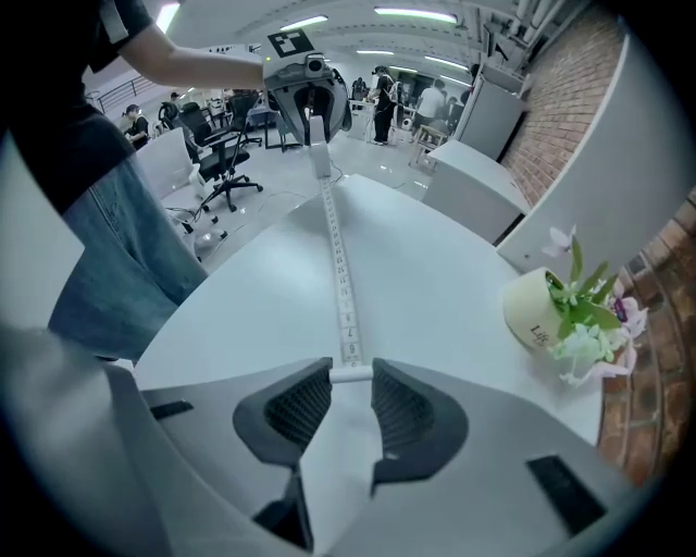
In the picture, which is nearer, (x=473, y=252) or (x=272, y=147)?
(x=473, y=252)

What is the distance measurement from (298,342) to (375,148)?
11.792 feet

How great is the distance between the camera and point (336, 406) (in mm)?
130

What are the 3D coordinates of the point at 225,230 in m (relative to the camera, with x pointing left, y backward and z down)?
(1.153, -1.242, -0.451)

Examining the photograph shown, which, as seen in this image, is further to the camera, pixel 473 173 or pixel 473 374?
pixel 473 173

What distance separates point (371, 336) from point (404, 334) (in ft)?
0.123

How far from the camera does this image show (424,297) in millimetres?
201

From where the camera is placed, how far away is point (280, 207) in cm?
145.1

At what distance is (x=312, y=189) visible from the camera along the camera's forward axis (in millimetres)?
1649

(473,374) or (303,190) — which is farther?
(303,190)

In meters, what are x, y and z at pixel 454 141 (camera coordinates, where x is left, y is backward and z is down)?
(-0.874, -1.031, -1.188)

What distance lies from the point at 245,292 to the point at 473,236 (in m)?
0.406

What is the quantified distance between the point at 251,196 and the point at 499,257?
2.072m

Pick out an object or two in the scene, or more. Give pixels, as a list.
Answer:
- tape [338,271]

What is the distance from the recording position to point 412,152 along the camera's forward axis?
2784mm

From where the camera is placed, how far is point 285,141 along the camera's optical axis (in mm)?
2253

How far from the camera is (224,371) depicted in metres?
0.129

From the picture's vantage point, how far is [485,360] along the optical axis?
6.40 inches
